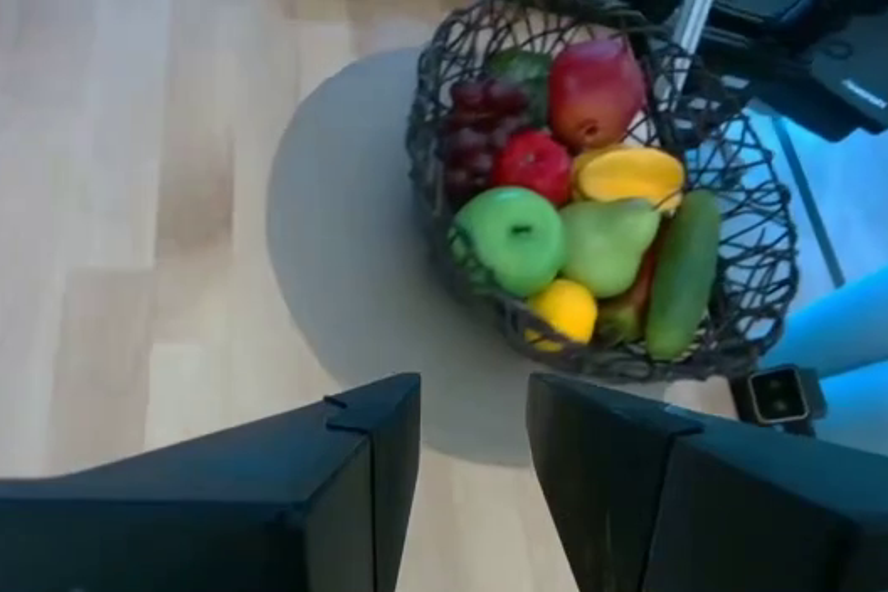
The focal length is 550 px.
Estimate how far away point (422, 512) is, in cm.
34.7
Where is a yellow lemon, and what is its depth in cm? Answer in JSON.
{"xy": [565, 306], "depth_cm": 37.2}
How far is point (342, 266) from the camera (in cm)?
39.1
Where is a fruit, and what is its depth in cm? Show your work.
Pixel: (685, 273)
Endpoints: (656, 270), (712, 281)
Apparent size = sqrt((712 - 656)^2 + (281 - 270)^2) = 57 px
Real size ≈ 4.2 cm
Distance = focal length * real size / apparent size = 550 * 4.2 / 57 = 40.5 cm
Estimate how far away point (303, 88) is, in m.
0.442
